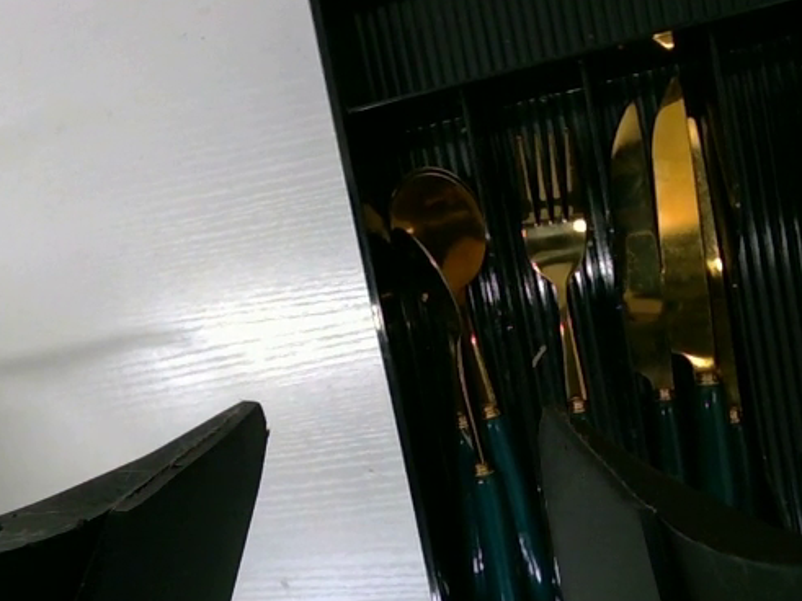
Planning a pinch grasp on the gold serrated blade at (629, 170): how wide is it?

Approximately 15 millimetres.

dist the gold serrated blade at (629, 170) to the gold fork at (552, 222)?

My estimate is 35 millimetres.

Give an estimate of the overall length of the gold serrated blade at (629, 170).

Approximately 105 millimetres.

